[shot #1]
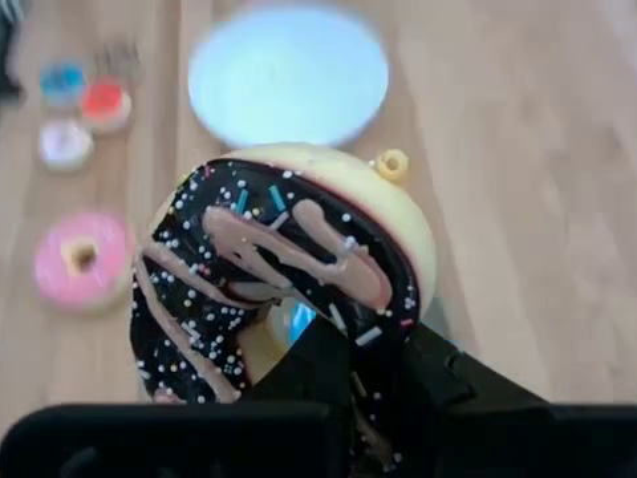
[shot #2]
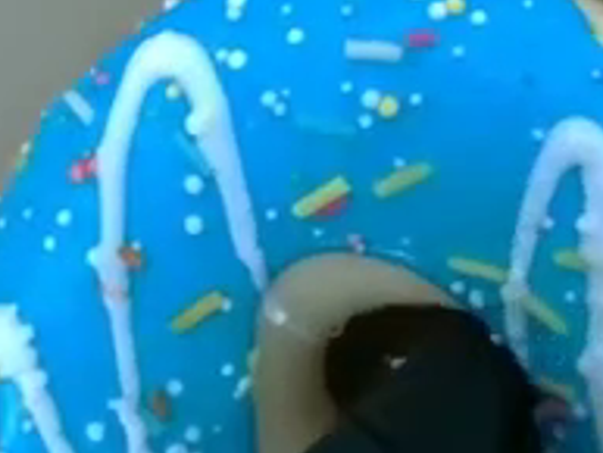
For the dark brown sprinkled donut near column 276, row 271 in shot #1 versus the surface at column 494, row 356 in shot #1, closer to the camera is the dark brown sprinkled donut near column 276, row 271 in shot #1.
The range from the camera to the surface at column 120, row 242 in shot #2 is 3.7 inches.
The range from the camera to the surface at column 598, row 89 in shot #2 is 3.1 inches.
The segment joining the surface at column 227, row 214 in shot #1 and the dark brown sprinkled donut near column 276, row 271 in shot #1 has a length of 0.6 inches.
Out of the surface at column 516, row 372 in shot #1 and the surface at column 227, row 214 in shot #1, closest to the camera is the surface at column 227, row 214 in shot #1.
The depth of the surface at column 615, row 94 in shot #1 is 16.5 inches.
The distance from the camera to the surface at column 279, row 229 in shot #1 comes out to 3.3 inches.
